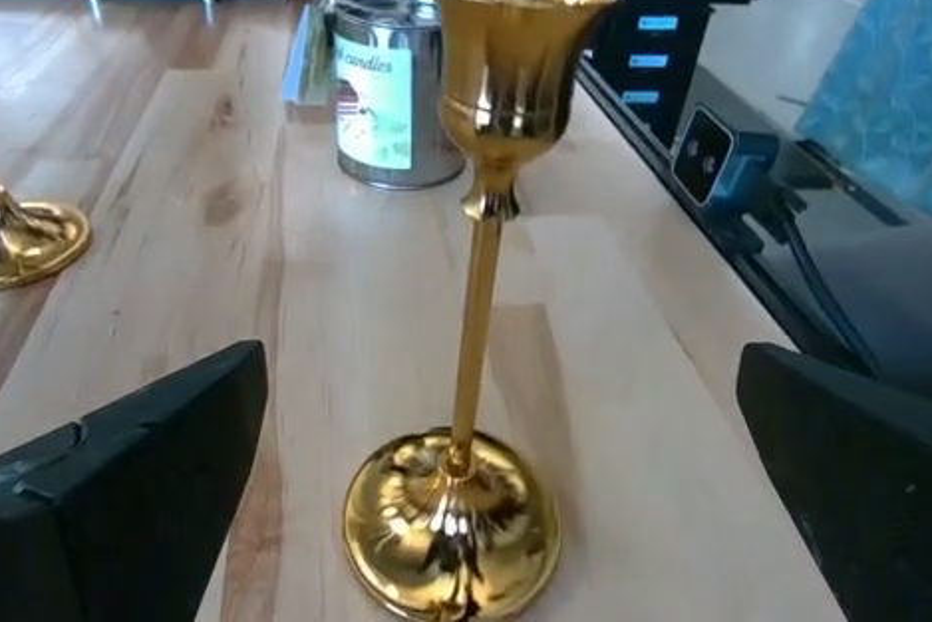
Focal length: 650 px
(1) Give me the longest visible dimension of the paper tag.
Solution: Somewhere around 63 mm.
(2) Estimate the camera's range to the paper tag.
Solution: 326 mm, roughly.
